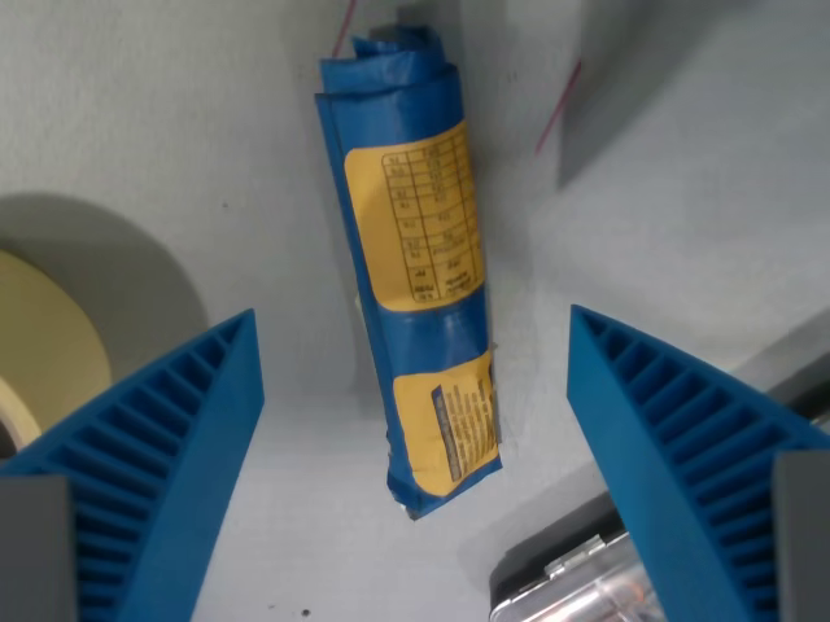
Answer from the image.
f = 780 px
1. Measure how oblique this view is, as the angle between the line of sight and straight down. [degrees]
26
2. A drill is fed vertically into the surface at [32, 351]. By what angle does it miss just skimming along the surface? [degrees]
2
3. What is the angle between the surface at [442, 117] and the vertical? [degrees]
63
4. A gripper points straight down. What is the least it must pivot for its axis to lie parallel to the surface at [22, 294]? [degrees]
1
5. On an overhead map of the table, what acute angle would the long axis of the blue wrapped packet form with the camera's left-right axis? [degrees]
82
